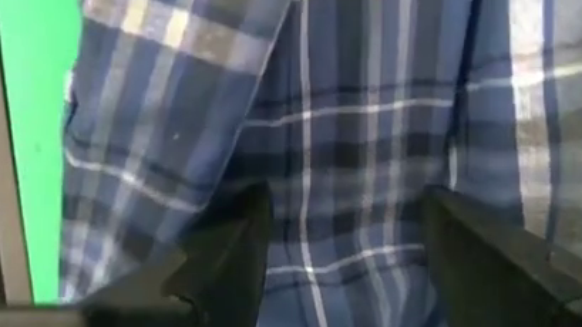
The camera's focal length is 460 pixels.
Input: From this vantage point, how far off is the spot at pixel (x=370, y=286)? (Unit: centimetres) No need to be exact. Don't use digits.
Output: eleven centimetres
Input: What depth does the camera see the spot at pixel (x=458, y=36) at? (Unit: centimetres) No need to be exact. Don't use digits.
Output: nine centimetres
Input: Tell me the distance from the viewpoint to the spot at pixel (x=262, y=310). (Unit: centimetres) No need to be exact. Don't use digits.
Output: eleven centimetres
Input: Not the pixel distance, the real one: how far is the spot at pixel (x=262, y=310) from the spot at pixel (x=370, y=286)? (Unit: centimetres) No need to be exact. Don't use digits.
Output: three centimetres
Input: Report the depth value at the spot at pixel (x=473, y=189). (Unit: centimetres) No need to be exact. Don't use digits.
Output: ten centimetres
Input: Find the depth of the spot at pixel (x=484, y=59). (Unit: centimetres) No need to be exact. Don't use digits.
Output: nine centimetres
Input: How far back from the lens is the spot at pixel (x=383, y=201)? (Unit: centimetres) No need to be exact. Don't use digits.
Output: eleven centimetres
